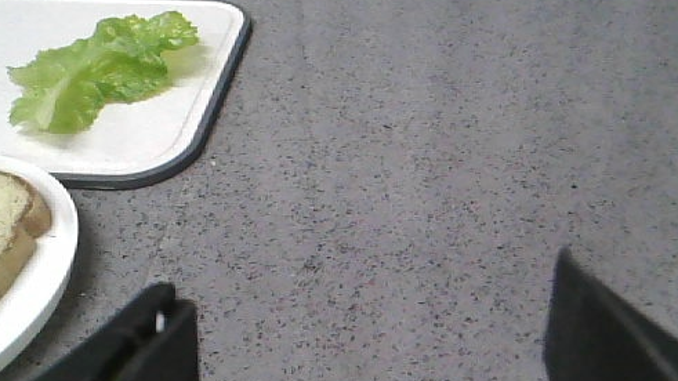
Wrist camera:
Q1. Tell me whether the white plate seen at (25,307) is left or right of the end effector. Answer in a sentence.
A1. To center on the white plate seen at (25,307), the arm must translate left.

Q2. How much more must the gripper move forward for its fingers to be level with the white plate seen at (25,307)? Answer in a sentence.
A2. In the gripper's forward direction, the gap from the tips to the white plate seen at (25,307) measures 18.4 cm.

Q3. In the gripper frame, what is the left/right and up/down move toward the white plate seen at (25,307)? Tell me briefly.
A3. Move the gripper 16.4 cm left and 12.2 cm down.

